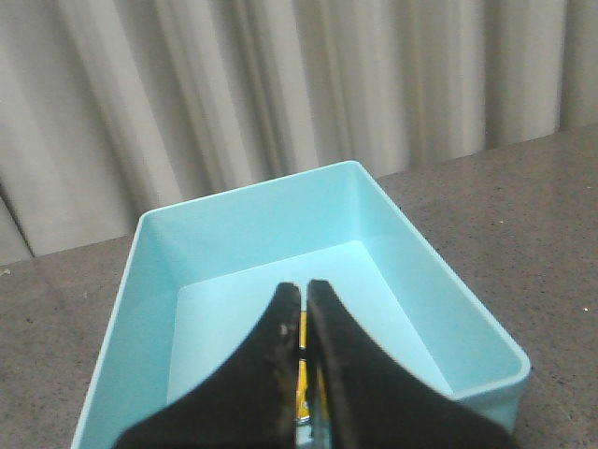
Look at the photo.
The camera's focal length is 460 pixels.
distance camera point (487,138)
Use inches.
27.9 in
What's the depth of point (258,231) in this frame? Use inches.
20.2 in
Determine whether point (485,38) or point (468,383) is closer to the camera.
point (468,383)
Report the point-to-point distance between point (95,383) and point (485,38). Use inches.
24.5 in
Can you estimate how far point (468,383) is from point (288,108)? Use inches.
17.3 in
